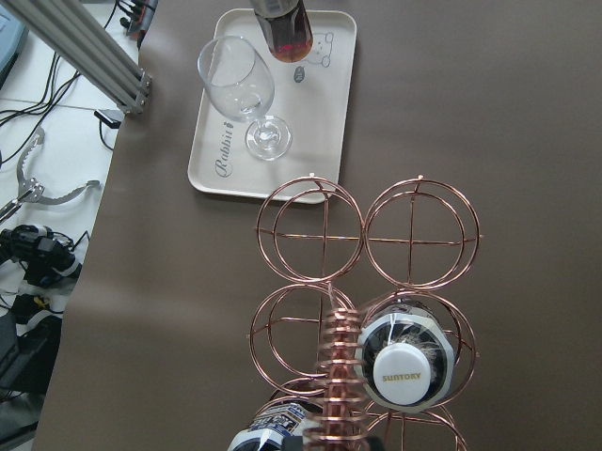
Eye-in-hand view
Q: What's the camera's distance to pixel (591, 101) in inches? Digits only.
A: 23.0
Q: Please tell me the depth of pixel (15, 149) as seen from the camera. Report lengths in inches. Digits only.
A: 32.3
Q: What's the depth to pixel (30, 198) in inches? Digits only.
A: 30.4
